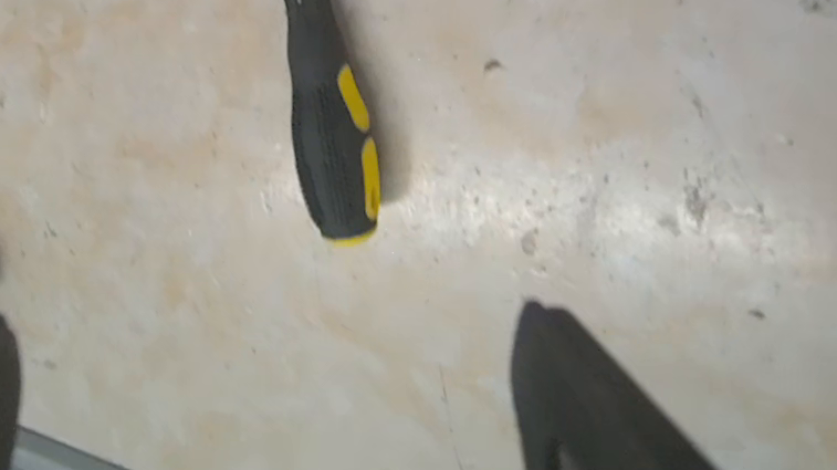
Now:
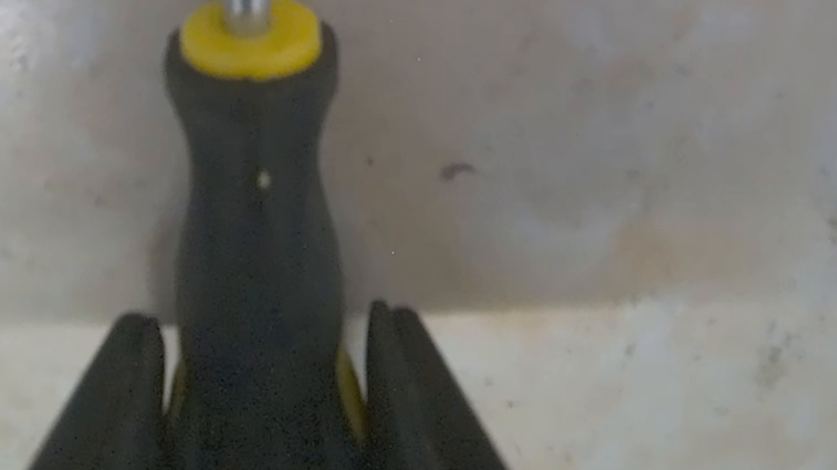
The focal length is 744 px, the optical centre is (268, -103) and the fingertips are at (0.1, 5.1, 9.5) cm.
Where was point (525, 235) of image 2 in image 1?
[532, 101]
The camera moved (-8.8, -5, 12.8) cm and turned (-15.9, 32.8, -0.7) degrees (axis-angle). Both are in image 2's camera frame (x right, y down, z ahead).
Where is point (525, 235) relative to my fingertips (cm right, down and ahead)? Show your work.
Same point in image 1: (532, 101)
Lens distortion: small
Without the rotation = (532, 101) rotated by (15.9, -32.8, 0.7) degrees = (87, -118)
Shift in x = 87 - 525 = -438 px
Pixels from centre = 87 - 268 = -181 px
Depth = (focal length × move right - pixels from centre × move ahead) / shift = (744 × (-8.8) - (-181) × 12.8) / (-438) = (-6547.2 - (-2316.8)) / (-438) = -4230.4 / (-438) = 9.7 cm
Right of the camera ≈ 3.3 cm
Down from the camera ≈ 4.1 cm
From the fingertips = (right, down, depth) - fingertips = (3.3, 4.1, 9.7) - (0.1, 5.1, 9.5) = (3.2, -1.0, 0.2) cm
Between the fingers? maybe
